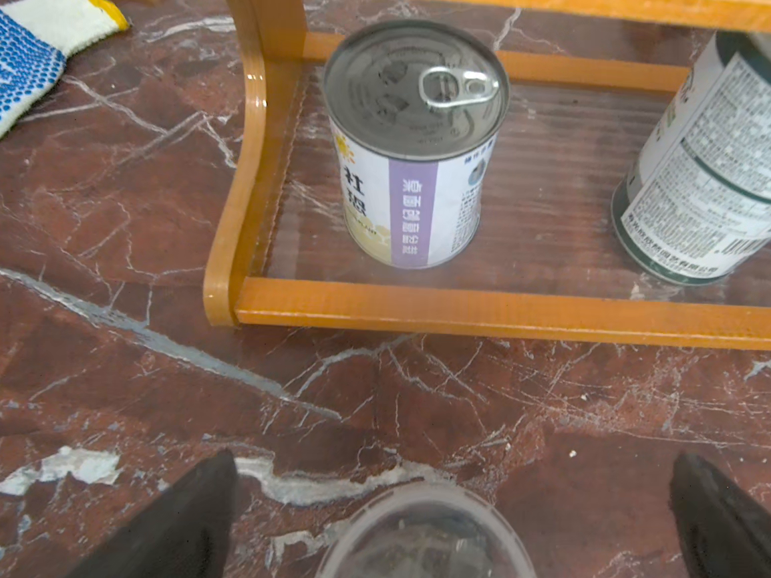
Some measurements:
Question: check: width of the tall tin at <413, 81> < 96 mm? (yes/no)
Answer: Yes.

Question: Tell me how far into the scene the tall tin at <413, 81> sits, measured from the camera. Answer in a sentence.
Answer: The range from the camera to the tall tin at <413, 81> is 18.4 cm.

